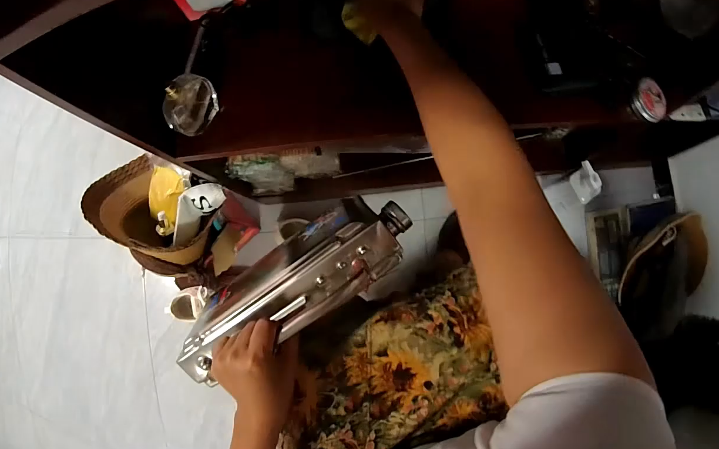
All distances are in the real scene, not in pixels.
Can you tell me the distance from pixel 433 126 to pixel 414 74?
66 millimetres

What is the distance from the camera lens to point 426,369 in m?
0.402

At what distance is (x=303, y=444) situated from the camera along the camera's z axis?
1.267ft

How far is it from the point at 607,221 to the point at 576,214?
109 mm

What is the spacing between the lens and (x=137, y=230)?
2.051ft

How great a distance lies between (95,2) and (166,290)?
37.96 inches

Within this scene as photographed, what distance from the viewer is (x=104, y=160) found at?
0.939m

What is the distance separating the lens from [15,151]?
945 mm

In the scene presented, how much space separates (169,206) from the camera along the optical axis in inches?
24.86

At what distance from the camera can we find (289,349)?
1.171 ft

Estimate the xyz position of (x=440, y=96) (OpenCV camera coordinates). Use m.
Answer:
(0.078, -0.119, 0.320)

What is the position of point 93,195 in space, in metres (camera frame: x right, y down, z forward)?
(-0.546, -0.042, 0.596)

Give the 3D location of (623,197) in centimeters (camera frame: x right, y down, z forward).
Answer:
(75.1, -4.6, 82.2)

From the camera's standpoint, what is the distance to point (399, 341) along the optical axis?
406mm

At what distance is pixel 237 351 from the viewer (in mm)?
328
